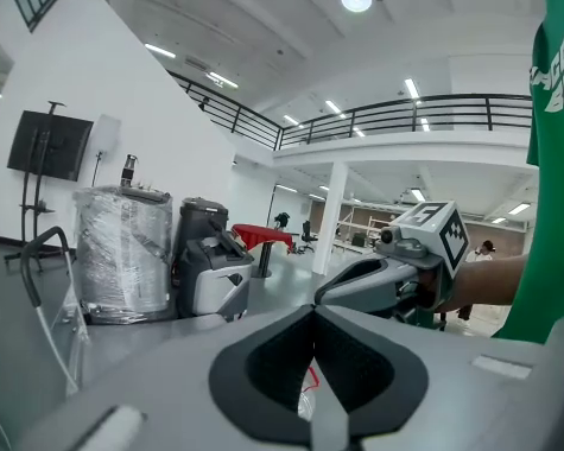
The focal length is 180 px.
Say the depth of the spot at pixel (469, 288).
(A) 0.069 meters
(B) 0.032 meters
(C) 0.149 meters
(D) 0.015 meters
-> C
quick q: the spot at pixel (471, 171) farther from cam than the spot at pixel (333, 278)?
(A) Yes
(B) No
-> A
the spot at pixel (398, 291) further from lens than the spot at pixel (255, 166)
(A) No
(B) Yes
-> A
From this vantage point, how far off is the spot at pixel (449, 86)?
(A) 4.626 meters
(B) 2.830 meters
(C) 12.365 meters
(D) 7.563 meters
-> B
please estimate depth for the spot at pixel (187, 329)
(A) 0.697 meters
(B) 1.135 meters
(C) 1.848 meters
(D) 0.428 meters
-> B
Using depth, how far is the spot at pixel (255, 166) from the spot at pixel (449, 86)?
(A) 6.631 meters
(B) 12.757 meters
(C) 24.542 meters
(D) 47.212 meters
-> A
